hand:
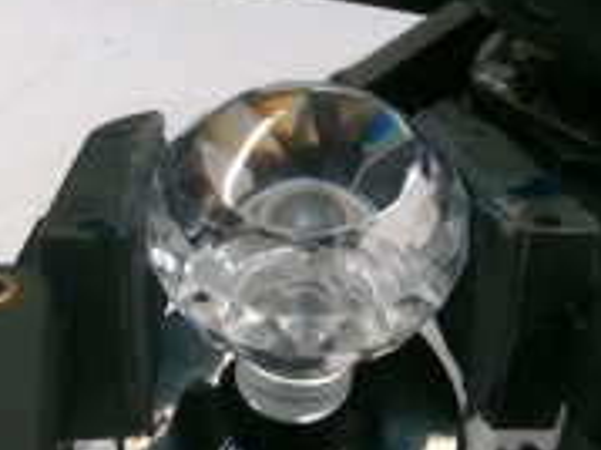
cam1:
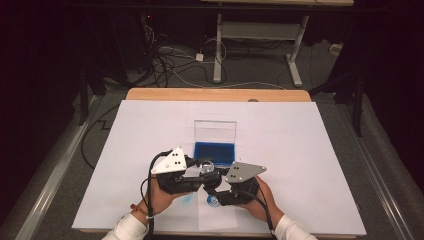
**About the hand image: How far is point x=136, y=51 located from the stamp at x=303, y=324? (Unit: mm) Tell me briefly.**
396mm

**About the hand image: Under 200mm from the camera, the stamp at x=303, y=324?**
Yes.

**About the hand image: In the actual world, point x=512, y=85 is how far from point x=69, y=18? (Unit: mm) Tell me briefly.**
Approximately 392mm.

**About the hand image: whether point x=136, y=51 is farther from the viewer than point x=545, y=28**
Yes.

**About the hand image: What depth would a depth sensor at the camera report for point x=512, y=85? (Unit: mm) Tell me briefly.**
Somewhere near 153mm.

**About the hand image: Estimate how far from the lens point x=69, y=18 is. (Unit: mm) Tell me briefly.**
About 474mm from the camera.

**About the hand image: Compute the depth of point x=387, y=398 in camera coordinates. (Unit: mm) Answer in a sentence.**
It's about 110mm away.

